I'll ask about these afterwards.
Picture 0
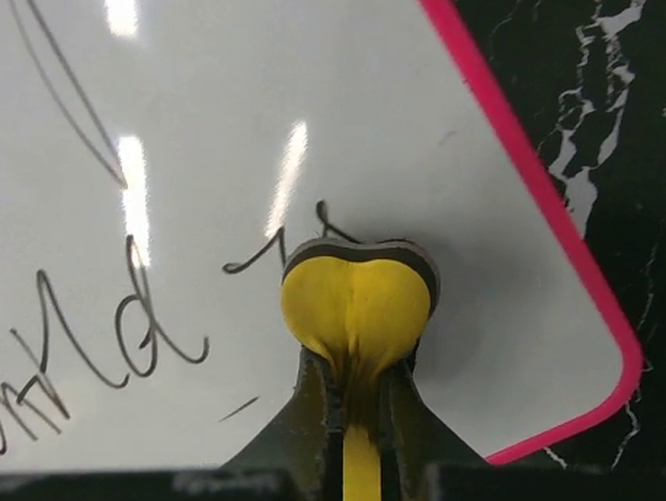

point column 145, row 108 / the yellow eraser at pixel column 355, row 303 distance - 8.1 centimetres
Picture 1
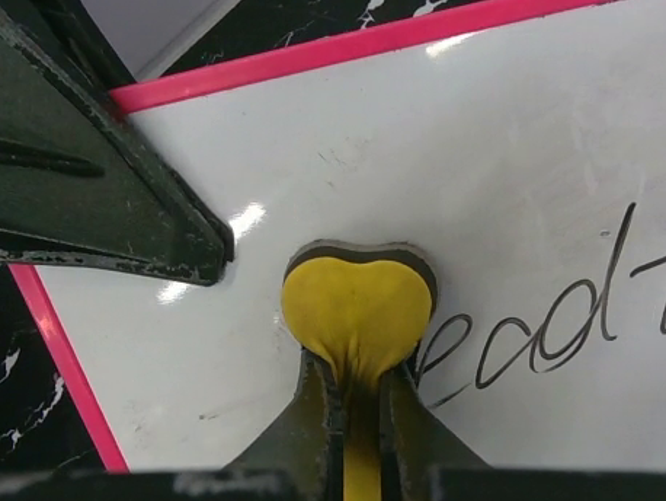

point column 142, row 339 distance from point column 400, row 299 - 7.2 centimetres
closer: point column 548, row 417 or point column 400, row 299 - point column 400, row 299
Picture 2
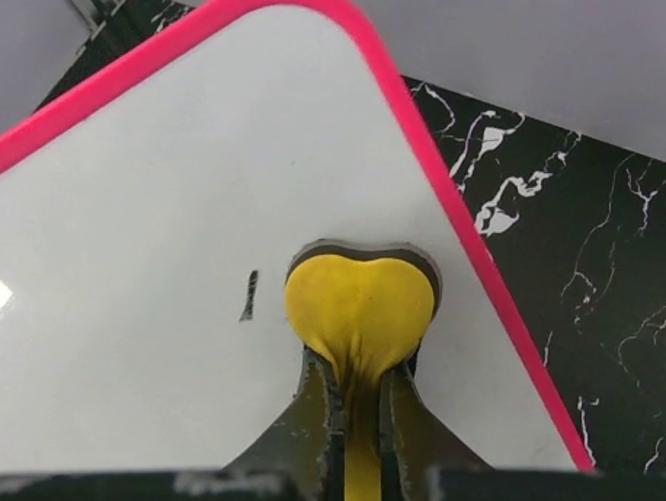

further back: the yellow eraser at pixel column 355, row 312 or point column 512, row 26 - point column 512, row 26
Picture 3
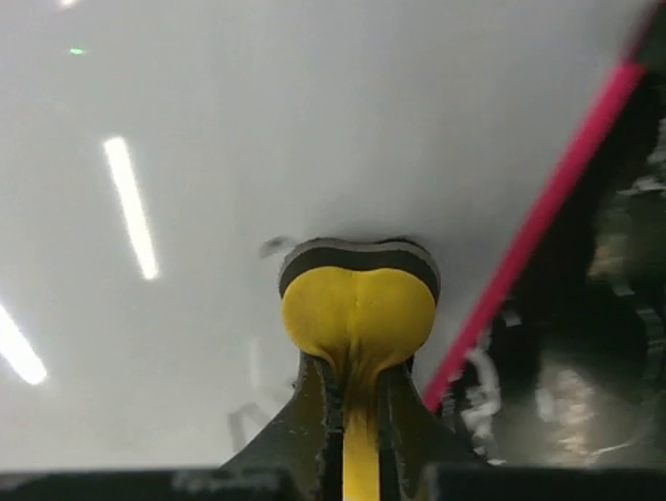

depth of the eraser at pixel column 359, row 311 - 12.4 centimetres
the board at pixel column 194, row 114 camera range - 12.7 centimetres
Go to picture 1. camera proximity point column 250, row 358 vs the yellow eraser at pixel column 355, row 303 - the yellow eraser at pixel column 355, row 303
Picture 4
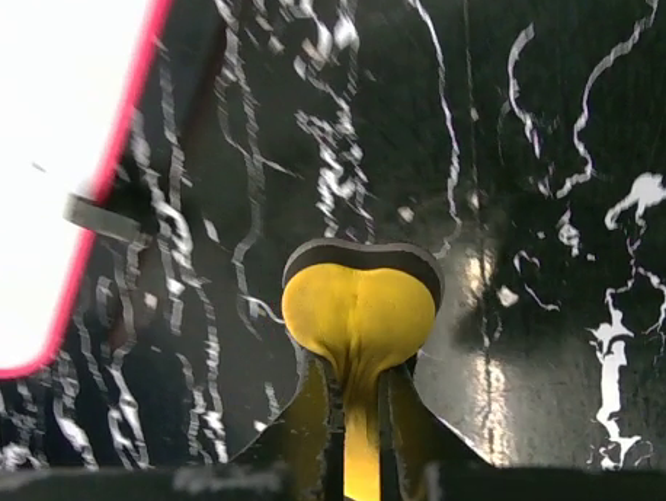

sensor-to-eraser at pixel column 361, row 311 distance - 12.3 centimetres
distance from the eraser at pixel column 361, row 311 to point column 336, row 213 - 11.3 centimetres
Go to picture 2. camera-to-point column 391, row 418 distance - 9.8 centimetres
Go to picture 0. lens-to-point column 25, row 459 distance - 22.5 centimetres
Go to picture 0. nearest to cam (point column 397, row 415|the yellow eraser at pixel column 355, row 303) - point column 397, row 415
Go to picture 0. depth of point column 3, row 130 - 17.1 centimetres
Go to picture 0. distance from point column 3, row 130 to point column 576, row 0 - 20.5 centimetres
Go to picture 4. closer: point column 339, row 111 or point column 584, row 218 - point column 584, row 218
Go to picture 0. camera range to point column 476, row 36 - 24.0 centimetres
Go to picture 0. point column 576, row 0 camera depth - 22.1 centimetres
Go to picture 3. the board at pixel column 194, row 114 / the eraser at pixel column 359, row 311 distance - 5.5 centimetres
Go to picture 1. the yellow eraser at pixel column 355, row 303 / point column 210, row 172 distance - 4.8 centimetres
